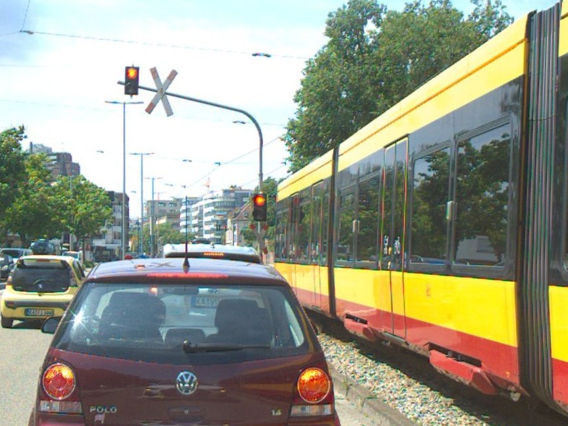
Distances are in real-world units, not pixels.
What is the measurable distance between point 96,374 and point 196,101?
993 inches

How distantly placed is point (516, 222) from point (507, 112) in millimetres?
901

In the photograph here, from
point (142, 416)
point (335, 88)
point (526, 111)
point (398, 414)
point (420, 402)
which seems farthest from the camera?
point (335, 88)

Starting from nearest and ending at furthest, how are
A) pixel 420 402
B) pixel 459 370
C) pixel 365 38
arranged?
pixel 459 370, pixel 420 402, pixel 365 38

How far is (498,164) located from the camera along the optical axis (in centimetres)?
967

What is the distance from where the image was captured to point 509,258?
31.0 feet

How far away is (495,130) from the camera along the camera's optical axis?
9954mm

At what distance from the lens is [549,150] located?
27.9 ft

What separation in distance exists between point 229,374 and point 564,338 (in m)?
3.64

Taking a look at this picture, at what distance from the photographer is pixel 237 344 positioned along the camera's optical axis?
5.91m

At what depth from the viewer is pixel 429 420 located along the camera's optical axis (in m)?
10.3

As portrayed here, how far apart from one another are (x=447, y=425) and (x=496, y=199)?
2.03 metres

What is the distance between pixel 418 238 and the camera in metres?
13.3

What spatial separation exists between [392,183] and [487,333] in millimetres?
4689

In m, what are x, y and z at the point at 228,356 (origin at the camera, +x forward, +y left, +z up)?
(5.17, 0.27, -0.66)

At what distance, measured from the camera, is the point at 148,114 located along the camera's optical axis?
97.4ft

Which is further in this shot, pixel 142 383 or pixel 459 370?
pixel 459 370

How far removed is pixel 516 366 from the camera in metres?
9.34

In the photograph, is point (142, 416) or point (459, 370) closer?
point (142, 416)

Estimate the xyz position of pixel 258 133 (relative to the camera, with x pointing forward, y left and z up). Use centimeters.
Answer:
(3013, 73, 211)

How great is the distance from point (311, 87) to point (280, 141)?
8.59m

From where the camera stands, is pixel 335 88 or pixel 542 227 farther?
pixel 335 88

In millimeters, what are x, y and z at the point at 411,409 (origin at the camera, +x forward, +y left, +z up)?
(10743, -1255, -1852)
